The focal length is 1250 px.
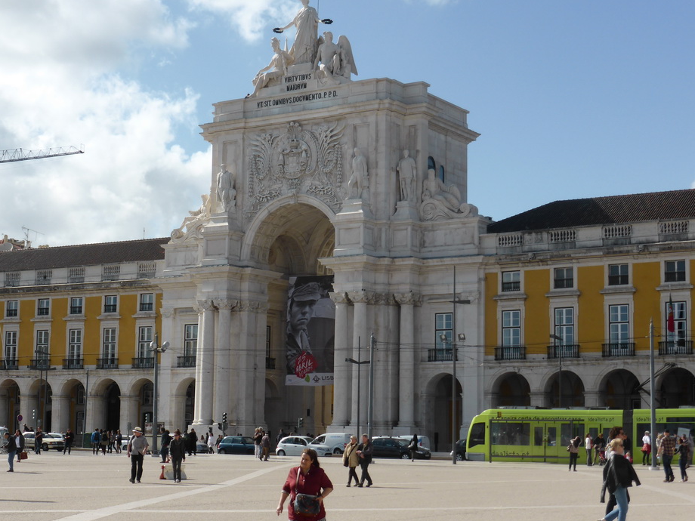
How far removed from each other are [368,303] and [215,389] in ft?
38.1

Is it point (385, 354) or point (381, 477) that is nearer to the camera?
point (381, 477)

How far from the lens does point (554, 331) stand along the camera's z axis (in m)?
67.9

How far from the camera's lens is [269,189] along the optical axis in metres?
76.0

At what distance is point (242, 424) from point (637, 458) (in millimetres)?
27314

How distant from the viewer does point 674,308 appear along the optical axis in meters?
64.2

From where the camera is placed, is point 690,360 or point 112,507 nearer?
point 112,507

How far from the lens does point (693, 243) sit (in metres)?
63.6

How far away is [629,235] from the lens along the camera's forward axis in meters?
66.2

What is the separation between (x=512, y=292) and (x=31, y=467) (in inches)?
1229

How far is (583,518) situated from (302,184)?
50685 mm

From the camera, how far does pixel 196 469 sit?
46963mm

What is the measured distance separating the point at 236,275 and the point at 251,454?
40.3ft

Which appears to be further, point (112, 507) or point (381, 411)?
point (381, 411)

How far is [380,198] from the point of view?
7176cm

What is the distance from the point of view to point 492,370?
6939 centimetres

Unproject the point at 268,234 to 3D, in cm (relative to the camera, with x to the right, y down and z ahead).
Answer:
(-488, -161, 7746)

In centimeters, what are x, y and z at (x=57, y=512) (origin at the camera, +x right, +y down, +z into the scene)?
(-593, 514, 2554)

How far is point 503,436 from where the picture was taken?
192 feet

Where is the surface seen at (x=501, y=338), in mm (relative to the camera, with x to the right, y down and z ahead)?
(8507, 4327, 69455)

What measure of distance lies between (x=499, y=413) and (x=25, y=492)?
31.2 m

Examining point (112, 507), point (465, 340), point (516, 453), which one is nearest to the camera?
point (112, 507)

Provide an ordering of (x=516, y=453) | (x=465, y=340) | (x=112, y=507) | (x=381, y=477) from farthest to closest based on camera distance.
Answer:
(x=465, y=340), (x=516, y=453), (x=381, y=477), (x=112, y=507)
